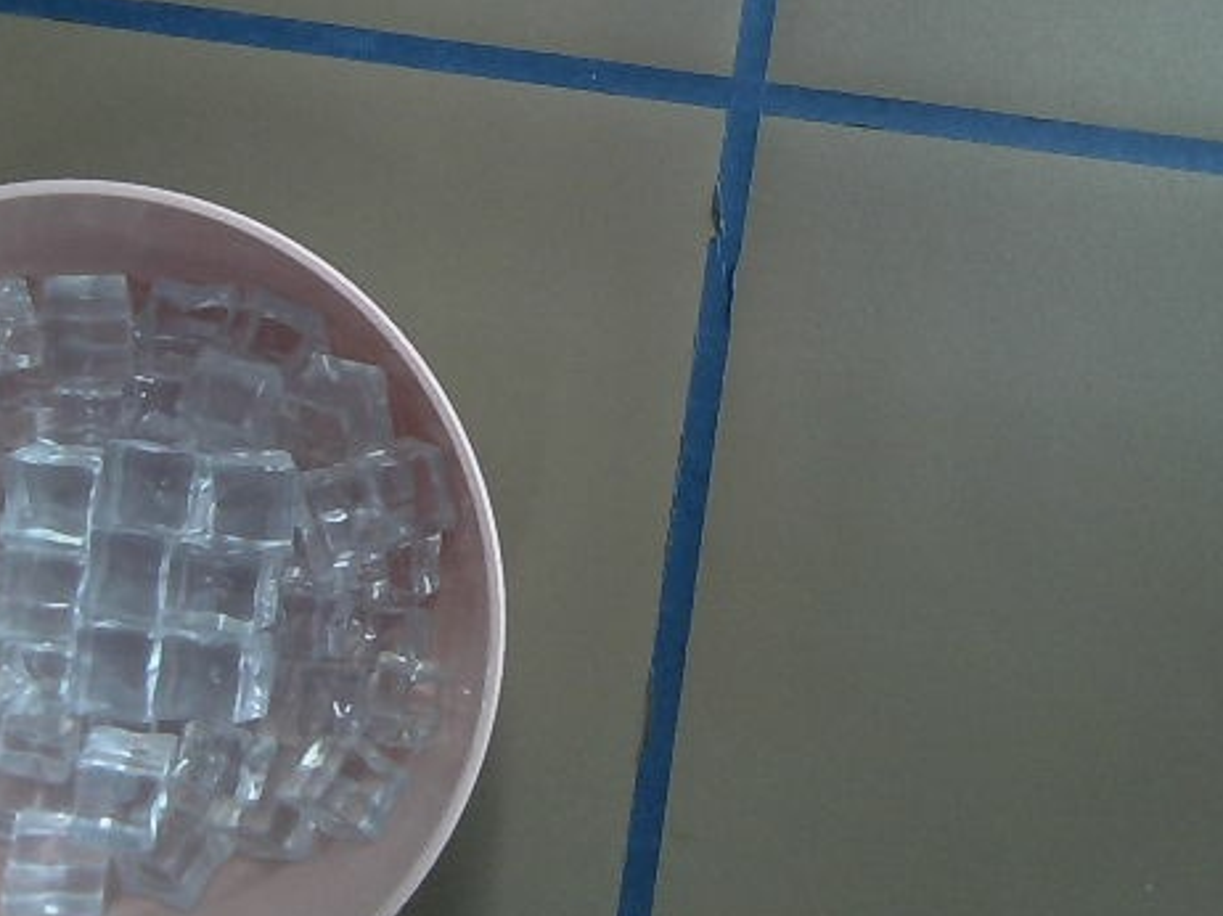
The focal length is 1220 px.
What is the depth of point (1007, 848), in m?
0.372
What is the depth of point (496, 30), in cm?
38.2
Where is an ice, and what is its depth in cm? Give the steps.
Position in the image: (54, 872)
Edges: (6, 867), (107, 867)
Apparent size = 107 − 6 = 101 px
True size ≈ 2.6 cm
Distance from the camera = focal length × true size / apparent size = 1220 × 2.6 / 101 = 31.4 cm
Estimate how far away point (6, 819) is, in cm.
32.8
